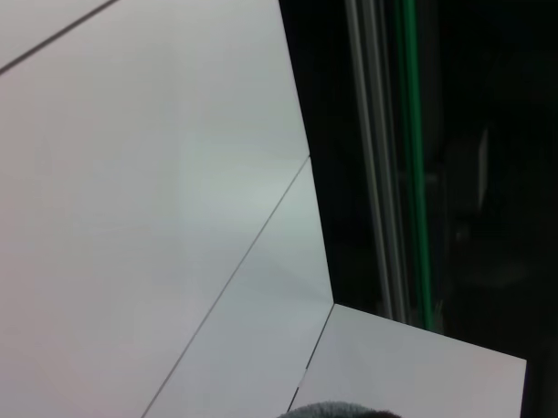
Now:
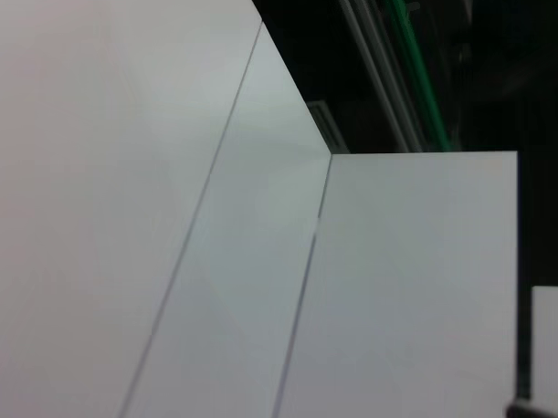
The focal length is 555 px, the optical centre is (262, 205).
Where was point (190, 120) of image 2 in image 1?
[219, 234]
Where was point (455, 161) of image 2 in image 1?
[460, 348]
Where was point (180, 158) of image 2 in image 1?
[197, 272]
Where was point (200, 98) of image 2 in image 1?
[235, 213]
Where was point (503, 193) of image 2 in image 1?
[506, 399]
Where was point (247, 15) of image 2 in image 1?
[299, 144]
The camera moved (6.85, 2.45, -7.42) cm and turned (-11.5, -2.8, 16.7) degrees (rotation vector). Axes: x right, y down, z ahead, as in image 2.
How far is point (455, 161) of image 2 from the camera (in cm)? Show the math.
Same point in image 1: (460, 348)
Lens distortion: small
Without the rotation = (460, 348) rotated by (11.5, 2.8, -16.7) degrees = (503, 171)
Parallax in x = 503 − 455 = 48 px
Pixels from centre = 503 − 262 = 241 px
Depth = (focal length × move right − pixels from centre × move ahead) / parallax = (555 × 6.85 − 241 × (-7.42)) / 48 = (3801.75 − (-1788.22)) / 48 = 5589.97 / 48 = 116.5 cm
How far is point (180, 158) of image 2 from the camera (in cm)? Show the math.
Same point in image 1: (197, 272)
Lens distortion: small
Without the rotation = (197, 272) rotated by (11.5, 2.8, -16.7) degrees = (230, 173)
Parallax in x = 230 − 180 = 50 px
Pixels from centre = 230 − 262 = -32 px
Depth = (focal length × move right − pixels from centre × move ahead) / parallax = (555 × 6.85 − (-32) × (-7.42)) / 50 = (3801.75 − 237.44) / 50 = 3564.31 / 50 = 71.3 cm
